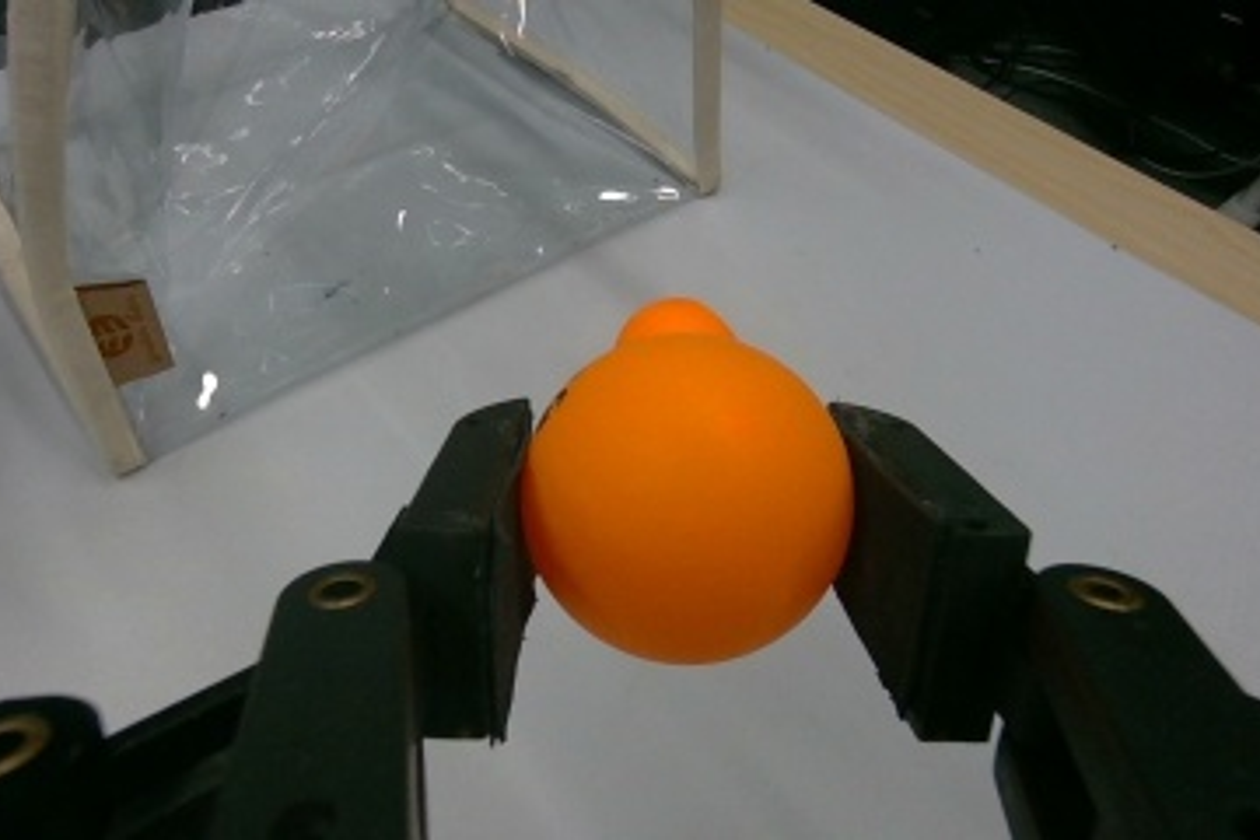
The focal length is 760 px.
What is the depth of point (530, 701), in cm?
19.7
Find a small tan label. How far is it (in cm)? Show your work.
Location: (117, 306)
Opposite edges: (111, 285), (141, 374)
Apparent size = √((141 - 111)² + (374 - 285)²) = 94 px
True size ≈ 2.8 cm
Depth = focal length × true size / apparent size = 760 × 2.8 / 94 = 22.6 cm
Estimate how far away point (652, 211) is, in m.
0.32
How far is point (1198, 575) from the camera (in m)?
0.22
